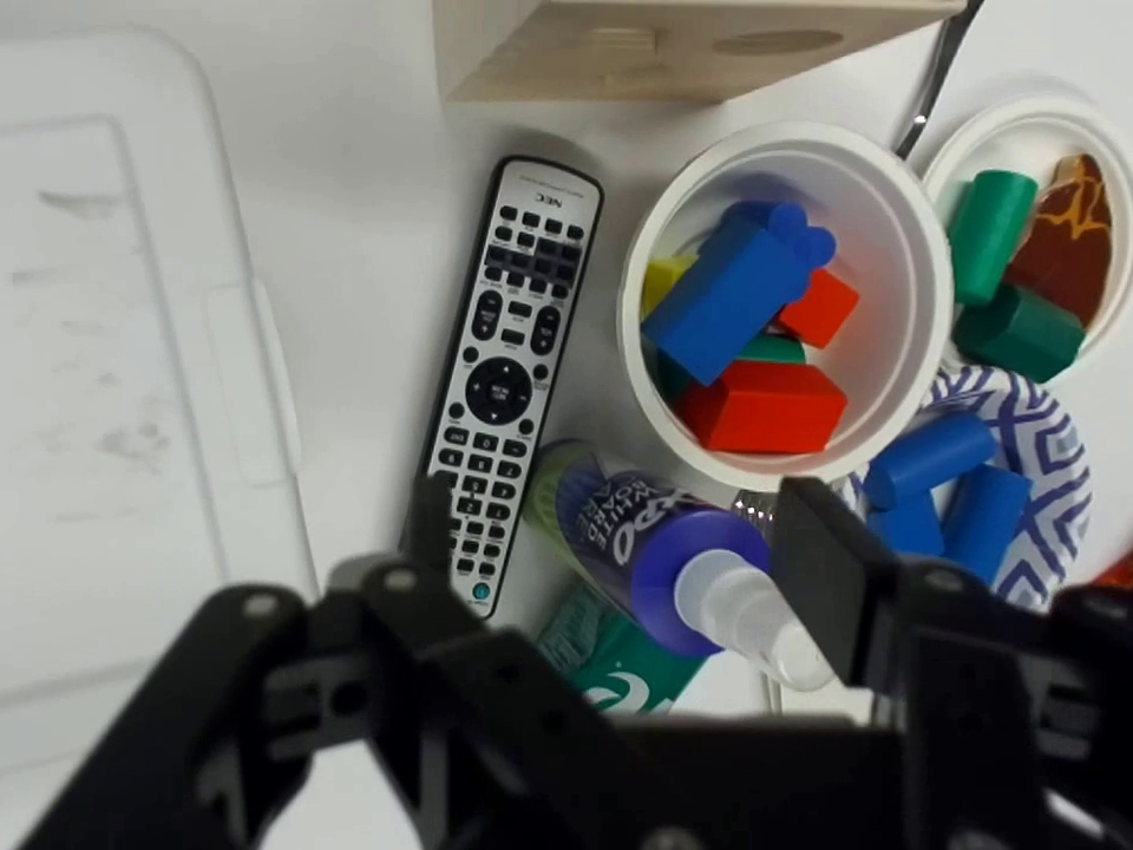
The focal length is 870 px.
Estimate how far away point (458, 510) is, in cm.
38.7
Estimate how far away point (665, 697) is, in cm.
39.6
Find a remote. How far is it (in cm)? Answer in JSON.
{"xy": [544, 202], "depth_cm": 37.0}
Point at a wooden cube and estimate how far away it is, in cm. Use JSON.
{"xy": [701, 51], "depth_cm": 29.9}
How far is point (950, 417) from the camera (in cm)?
43.6
